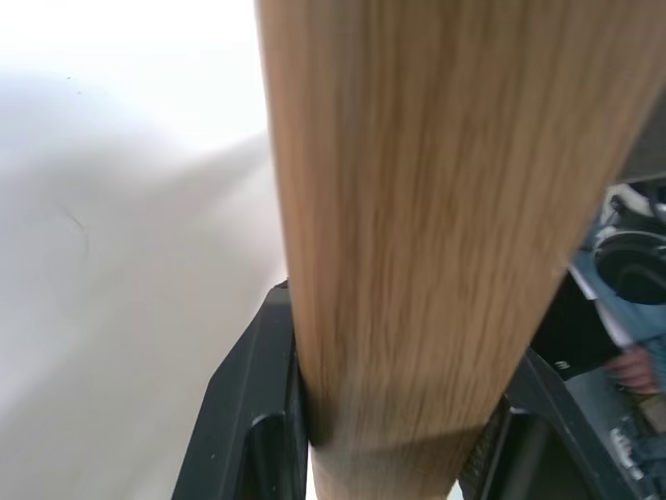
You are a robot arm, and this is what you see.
Is the spot at (563,402) less than 33 mm out from the lens? Return a boolean.
Answer:
false
How far is the spot at (79,240) from where the picture was taken? In mm, please. A rough figure will do.
Answer:
156
How far is the spot at (468,455) from me, looking through this camera? In mm, please. A rough figure will do.
Answer:
67
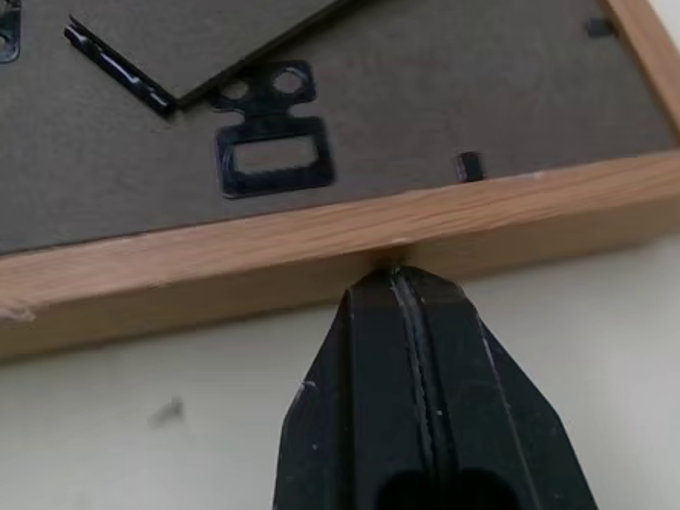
Is the spot at (48,31) less than 270 mm out from the lens? Return a boolean.
Answer:
true
How far is the spot at (233,351) from where the picture was taken? In mm, please. A rough figure will do.
Answer:
113
How far is the spot at (43,447) from me, looking through this camera? In mm, please. A rough figure will do.
Answer:
106
